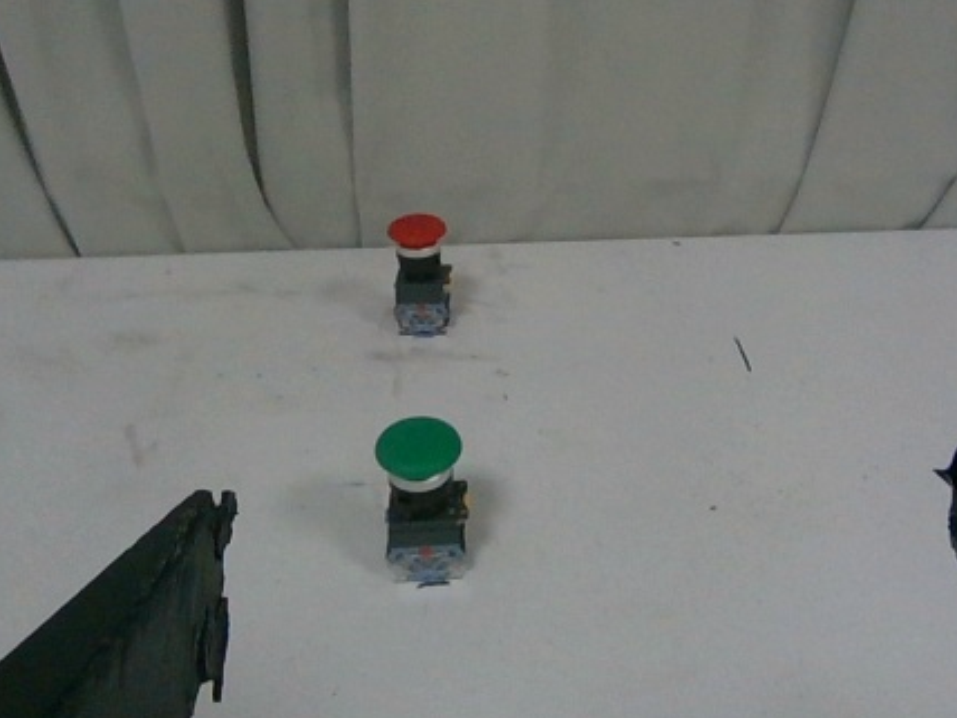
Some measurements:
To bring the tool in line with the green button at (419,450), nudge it left.
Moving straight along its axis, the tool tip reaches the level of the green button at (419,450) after 23.1cm.
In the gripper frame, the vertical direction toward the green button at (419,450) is down.
